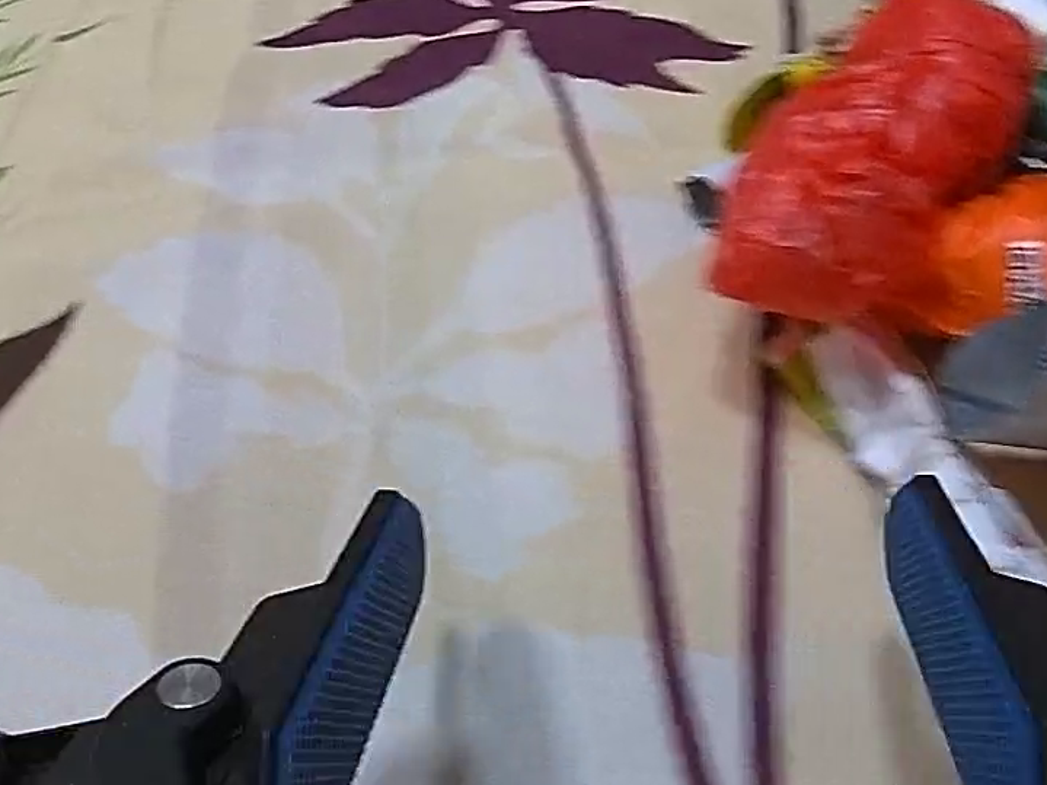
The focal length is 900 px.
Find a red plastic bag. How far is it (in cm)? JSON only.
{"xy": [846, 181], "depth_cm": 14.7}
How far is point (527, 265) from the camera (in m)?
0.187
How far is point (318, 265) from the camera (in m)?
0.183
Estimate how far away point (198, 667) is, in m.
0.074
